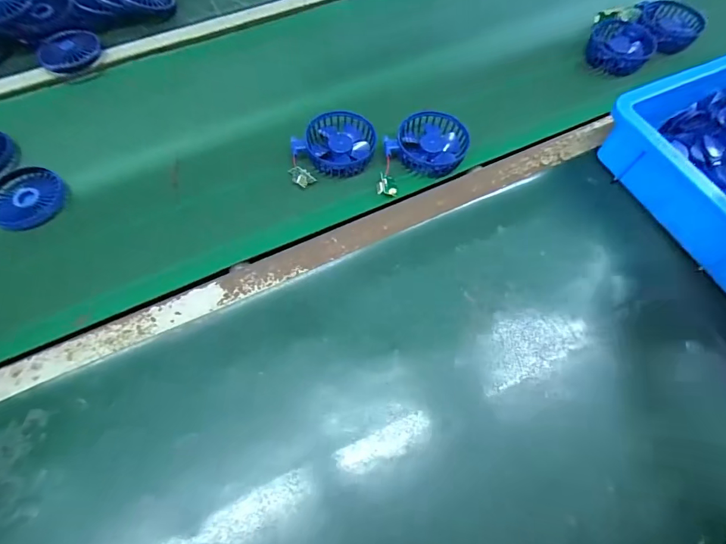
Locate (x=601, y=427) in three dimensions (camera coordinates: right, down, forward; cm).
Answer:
(22.8, 15.1, 39.7)

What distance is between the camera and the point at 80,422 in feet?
1.119

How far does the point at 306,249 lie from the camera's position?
0.459 meters

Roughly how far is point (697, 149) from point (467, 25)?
404mm

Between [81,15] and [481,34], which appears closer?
[81,15]

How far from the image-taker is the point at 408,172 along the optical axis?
0.524 m

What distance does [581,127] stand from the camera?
0.576m

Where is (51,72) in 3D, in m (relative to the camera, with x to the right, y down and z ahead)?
(-0.435, -0.277, 0.545)

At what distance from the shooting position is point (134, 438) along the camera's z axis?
0.343 meters

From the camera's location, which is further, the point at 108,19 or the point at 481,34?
the point at 481,34

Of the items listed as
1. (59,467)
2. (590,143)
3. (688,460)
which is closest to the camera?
(59,467)

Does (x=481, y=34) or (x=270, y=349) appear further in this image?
(x=481, y=34)

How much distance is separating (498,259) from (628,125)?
209mm

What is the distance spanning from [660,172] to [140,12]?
734 millimetres

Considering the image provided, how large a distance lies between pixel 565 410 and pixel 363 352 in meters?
0.204

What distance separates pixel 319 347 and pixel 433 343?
11.8 centimetres

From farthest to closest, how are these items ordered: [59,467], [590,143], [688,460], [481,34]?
[481,34] > [590,143] > [688,460] > [59,467]

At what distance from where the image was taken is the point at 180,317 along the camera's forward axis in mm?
403

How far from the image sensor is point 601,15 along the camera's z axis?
680 millimetres

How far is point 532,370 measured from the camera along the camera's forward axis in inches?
16.37

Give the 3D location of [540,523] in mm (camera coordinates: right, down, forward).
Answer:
(156, 223, 358)

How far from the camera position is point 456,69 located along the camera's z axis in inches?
27.30

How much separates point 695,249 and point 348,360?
1.343 ft
